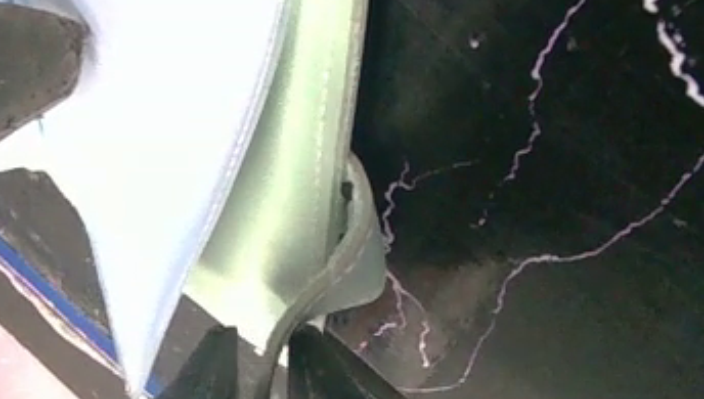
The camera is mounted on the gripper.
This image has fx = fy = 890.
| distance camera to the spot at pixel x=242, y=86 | 5 inches |
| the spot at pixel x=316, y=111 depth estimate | 5 inches |
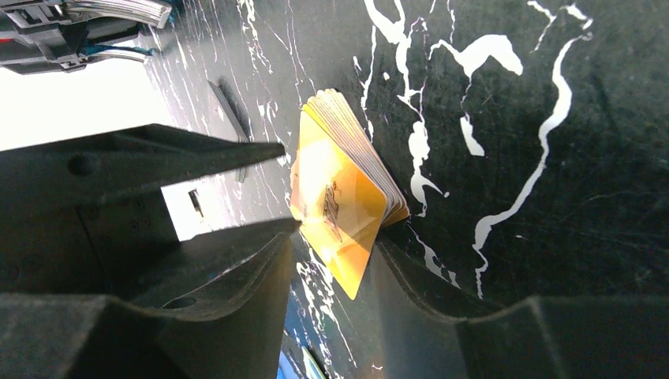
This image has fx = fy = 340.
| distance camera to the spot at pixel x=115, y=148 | 6 inches |
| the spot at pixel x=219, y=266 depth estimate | 6 inches |
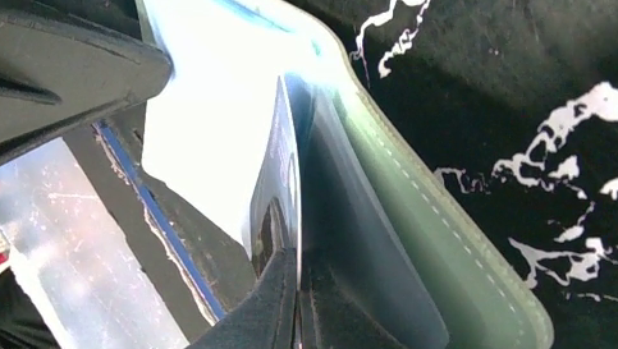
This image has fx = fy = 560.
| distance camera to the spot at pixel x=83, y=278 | 16 inches |
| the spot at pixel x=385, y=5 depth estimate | 5 inches |
